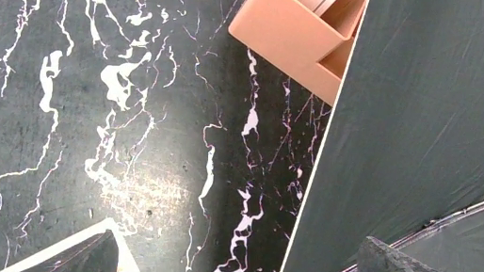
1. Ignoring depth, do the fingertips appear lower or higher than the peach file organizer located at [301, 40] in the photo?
In the photo, the fingertips appear lower than the peach file organizer located at [301, 40].
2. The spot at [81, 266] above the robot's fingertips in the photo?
No.
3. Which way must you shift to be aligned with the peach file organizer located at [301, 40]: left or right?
My answer: right.
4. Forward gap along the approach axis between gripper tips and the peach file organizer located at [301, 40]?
24.7 cm.
